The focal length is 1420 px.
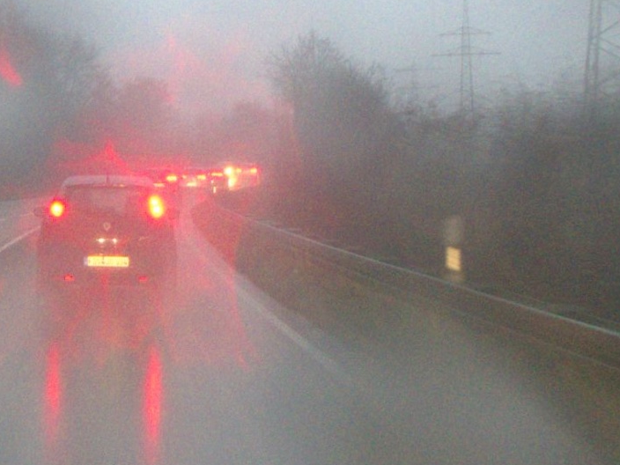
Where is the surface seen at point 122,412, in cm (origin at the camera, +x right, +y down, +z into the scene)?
(-202, 186, 1537)

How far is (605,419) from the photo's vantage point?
932 centimetres

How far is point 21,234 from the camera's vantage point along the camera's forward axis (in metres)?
15.2

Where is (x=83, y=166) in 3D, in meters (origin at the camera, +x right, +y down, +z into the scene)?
(-2.46, -0.69, 15.35)

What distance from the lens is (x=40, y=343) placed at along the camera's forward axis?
49.7 feet

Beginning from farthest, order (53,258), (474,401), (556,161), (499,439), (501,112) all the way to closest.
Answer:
(501,112), (556,161), (53,258), (474,401), (499,439)

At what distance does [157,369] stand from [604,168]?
552 cm

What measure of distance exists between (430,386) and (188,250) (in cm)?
518

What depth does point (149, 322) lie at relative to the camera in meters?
15.4

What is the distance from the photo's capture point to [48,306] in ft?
50.0

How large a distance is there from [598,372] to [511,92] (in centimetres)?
1304

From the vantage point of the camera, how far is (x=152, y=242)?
50.6ft

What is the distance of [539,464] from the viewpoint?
8.12 m

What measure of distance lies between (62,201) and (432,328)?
4.36 metres

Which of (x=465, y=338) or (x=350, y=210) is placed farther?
(x=350, y=210)

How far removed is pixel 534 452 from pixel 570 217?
10347 millimetres

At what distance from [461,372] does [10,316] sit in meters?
5.75

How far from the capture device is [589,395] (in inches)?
403

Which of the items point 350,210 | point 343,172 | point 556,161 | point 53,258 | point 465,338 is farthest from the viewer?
point 343,172

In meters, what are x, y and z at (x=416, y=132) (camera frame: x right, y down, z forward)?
(2.19, -2.00, 30.18)

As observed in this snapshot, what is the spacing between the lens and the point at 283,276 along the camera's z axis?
2053 centimetres

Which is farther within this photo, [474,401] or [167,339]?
[167,339]

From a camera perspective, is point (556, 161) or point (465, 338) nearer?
point (465, 338)
